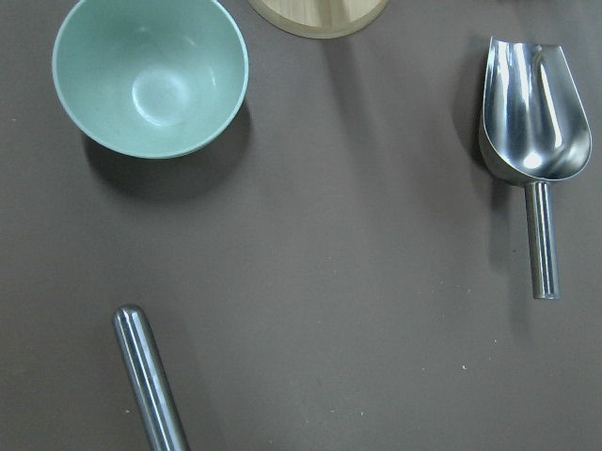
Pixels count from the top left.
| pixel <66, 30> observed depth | 11.9 in |
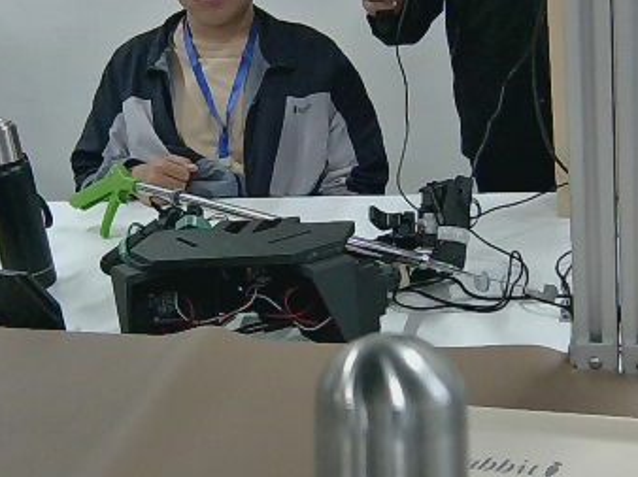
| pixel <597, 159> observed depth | 23.2 in |
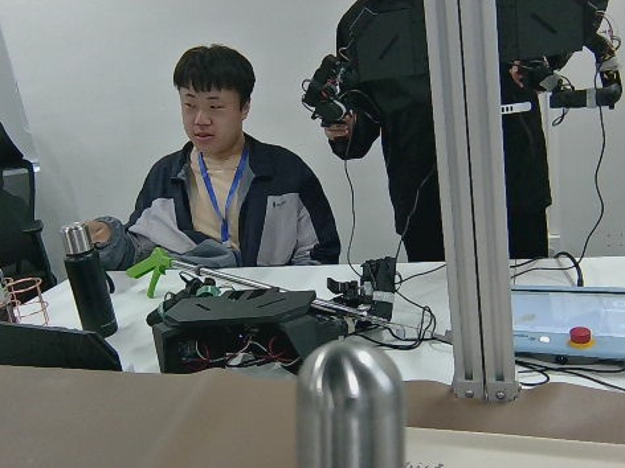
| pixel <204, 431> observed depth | 27.6 in |
